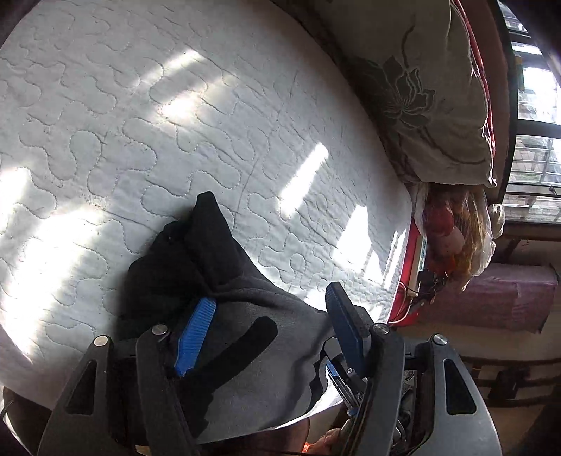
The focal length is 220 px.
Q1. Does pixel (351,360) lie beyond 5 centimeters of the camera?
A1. yes

